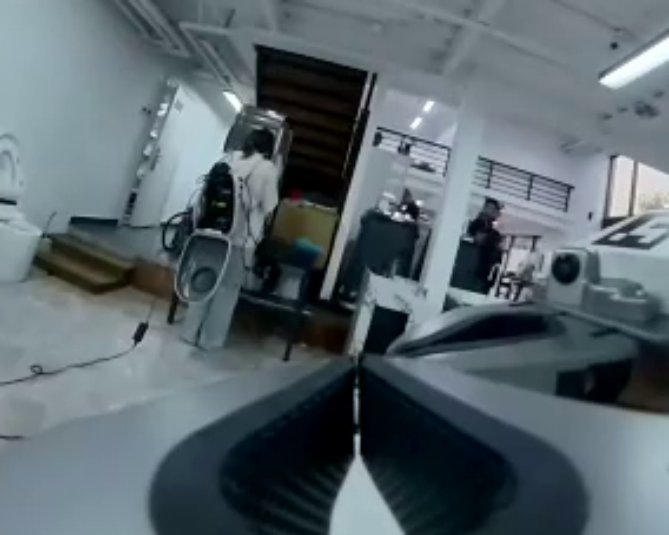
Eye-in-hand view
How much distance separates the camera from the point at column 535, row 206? Roughly 640 cm from the viewpoint.
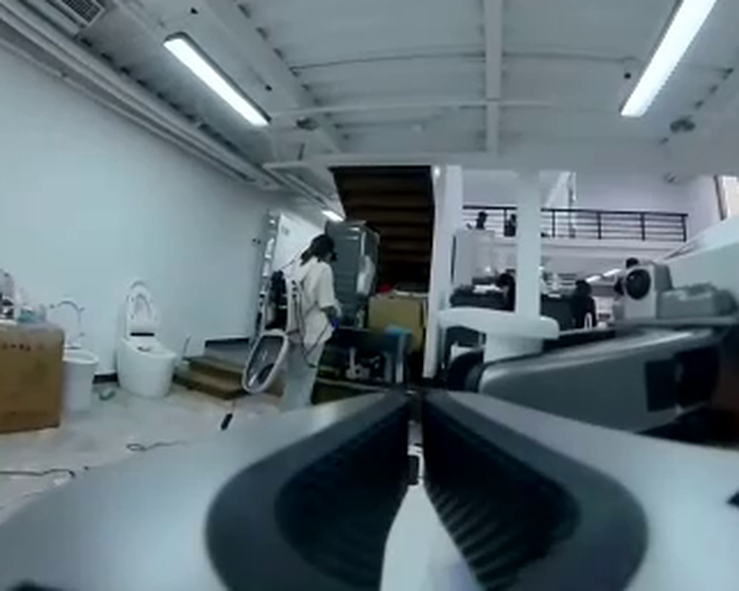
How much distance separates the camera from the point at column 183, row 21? Roughly 189 cm from the viewpoint.
